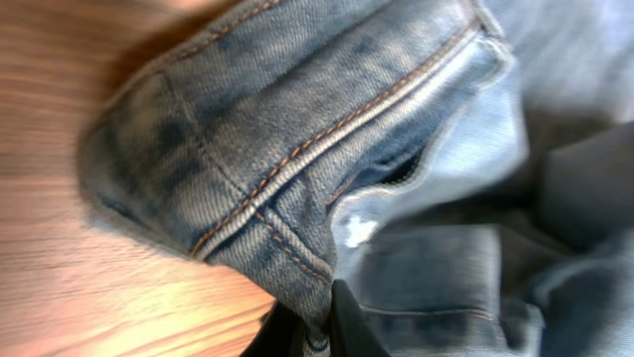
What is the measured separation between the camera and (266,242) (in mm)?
82

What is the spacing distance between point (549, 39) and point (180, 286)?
0.933 feet

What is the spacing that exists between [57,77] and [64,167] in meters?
0.03

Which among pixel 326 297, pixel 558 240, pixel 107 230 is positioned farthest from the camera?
pixel 558 240

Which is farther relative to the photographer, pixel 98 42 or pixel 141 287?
pixel 141 287

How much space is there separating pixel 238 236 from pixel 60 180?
9.3 centimetres

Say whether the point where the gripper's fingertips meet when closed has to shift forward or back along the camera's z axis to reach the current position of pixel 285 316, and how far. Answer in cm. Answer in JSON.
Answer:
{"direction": "back", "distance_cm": 2.7}

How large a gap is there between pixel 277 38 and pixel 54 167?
101mm

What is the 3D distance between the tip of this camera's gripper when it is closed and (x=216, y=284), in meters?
0.10

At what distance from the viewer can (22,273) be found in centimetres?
13.2

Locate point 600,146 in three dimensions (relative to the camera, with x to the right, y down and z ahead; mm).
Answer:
(167, -20, 188)

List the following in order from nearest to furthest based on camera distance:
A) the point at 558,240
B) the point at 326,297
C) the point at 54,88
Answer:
the point at 326,297 < the point at 54,88 < the point at 558,240

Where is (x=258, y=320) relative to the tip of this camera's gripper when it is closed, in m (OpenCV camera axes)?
(-0.038, 0.057, 0.111)

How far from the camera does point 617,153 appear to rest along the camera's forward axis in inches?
7.04

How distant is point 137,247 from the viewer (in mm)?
150

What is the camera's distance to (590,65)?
0.25 m

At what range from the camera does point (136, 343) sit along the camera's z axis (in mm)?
171

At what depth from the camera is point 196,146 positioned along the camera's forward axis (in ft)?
0.28

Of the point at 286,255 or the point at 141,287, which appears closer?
the point at 286,255

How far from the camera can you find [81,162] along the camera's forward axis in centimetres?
12.6

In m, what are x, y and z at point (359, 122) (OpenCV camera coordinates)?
(0.011, -0.016, 0.090)

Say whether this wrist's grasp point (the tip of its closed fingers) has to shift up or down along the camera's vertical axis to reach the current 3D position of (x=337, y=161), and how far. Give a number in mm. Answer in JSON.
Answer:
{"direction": "up", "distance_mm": 39}

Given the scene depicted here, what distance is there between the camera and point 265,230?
3.24 inches

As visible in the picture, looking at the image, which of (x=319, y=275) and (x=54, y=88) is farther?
(x=54, y=88)

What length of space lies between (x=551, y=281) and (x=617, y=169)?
0.233 feet

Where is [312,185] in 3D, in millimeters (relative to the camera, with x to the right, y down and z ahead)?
(-2, 2, 87)
